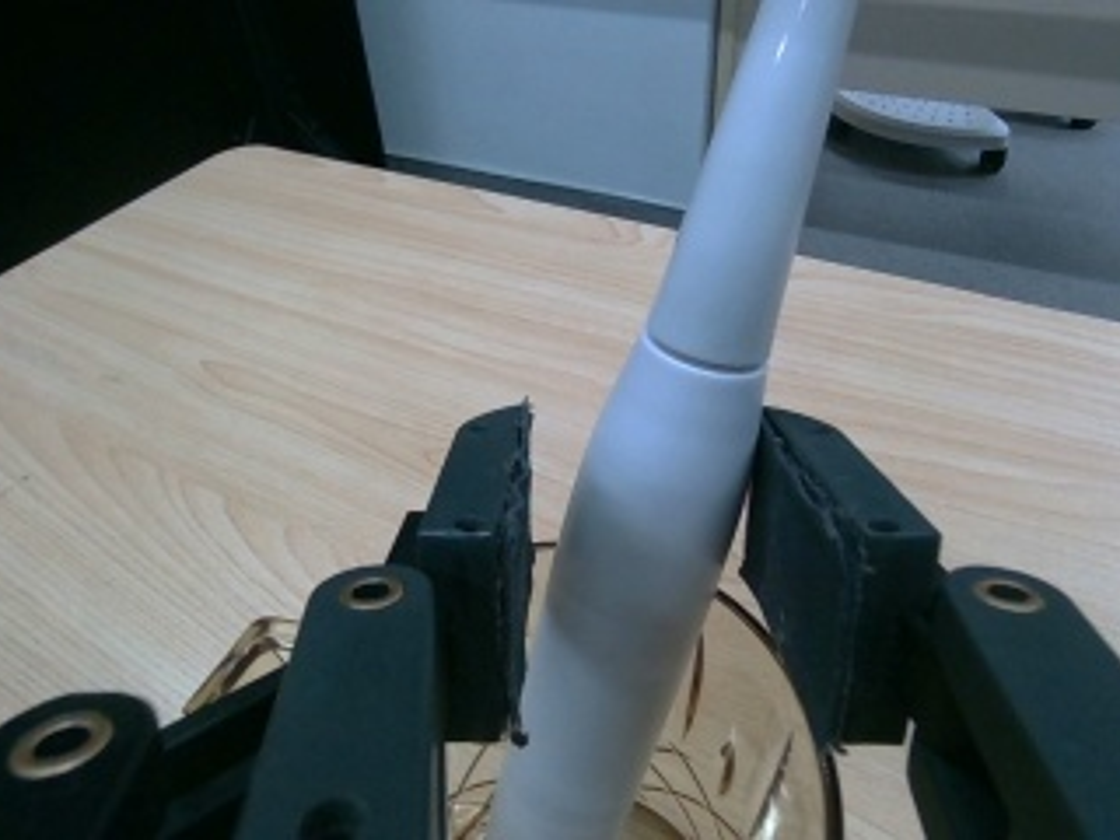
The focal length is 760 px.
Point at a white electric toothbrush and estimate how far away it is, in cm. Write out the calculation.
Position in the image: (663, 477)
Edges: (611, 398), (751, 445)
Apparent span = √((751 − 611)² + (445 − 398)²) = 148 px
Actual span ≈ 1.8 cm
Distance from the camera = focal length × actual span ÷ apparent span = 760 × 1.8 ÷ 148 = 9.2 cm
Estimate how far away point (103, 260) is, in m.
0.408
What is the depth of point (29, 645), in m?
0.237
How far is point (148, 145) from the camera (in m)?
1.267
